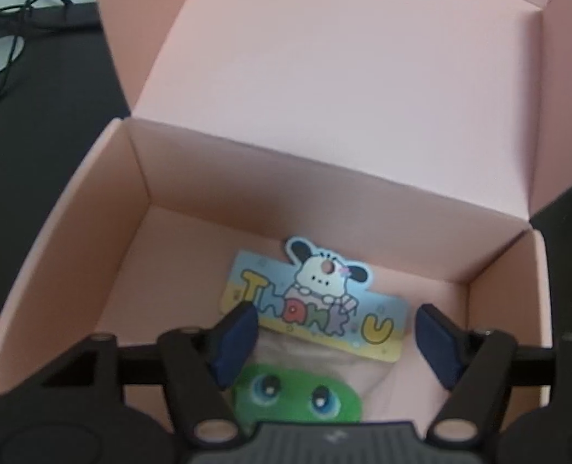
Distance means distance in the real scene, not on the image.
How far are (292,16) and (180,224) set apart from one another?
0.354ft

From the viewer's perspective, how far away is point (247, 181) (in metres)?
0.162

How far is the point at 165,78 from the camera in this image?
14.9 cm

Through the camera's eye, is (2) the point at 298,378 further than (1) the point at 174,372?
Yes

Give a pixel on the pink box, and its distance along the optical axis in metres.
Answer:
(57, 238), 0.125 metres

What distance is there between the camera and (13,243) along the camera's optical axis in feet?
0.590

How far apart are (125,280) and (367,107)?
128 mm

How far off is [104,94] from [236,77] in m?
0.141

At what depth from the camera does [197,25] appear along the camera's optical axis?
15.0 cm

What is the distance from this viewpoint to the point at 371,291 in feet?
0.578

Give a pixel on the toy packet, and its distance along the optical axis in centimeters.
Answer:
[315, 336], 16.4 centimeters

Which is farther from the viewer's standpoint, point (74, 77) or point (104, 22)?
point (74, 77)

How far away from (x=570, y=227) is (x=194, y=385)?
0.250m

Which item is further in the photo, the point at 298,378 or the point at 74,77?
the point at 74,77

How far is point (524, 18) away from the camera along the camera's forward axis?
0.145 meters

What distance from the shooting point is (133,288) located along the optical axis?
173 millimetres

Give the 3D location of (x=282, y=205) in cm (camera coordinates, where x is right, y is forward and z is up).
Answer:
(-0.1, 16.9, 1.1)

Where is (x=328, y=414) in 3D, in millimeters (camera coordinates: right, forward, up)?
(14, 139, -68)

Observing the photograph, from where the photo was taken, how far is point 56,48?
265mm
